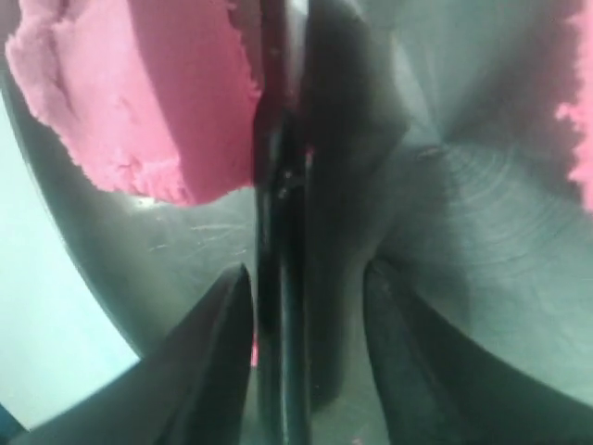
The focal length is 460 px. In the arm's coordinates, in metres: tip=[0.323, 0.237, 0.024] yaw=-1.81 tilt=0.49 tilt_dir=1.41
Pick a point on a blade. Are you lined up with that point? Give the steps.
Blade: pixel (279, 279)
Going straight down, the gripper lands at: (300, 329)
Error right in the picture ≈ -0.005 m
Error up in the picture ≈ 0.015 m
Picture right, in the arm's axes = (cos(yaw), sin(yaw)) = (cos(-1.81), sin(-1.81)) = (-0.237, -0.972)
Picture up, in the arm's axes = (-sin(yaw), cos(yaw)) = (0.972, -0.237)
Move = error right * picture right + error up * picture up = -0.005 * (-0.237, -0.972) + 0.015 * (0.972, -0.237) = (0.016, 0.001) m
Target = tip + move = (0.323, 0.237) + (0.016, 0.001) = (0.339, 0.238) m
Length of the move = sqrt(0.016^2 + 0.001^2) = 0.016 m
Lined up (within 0.02 m)? 0.016 < 0.02, so yes
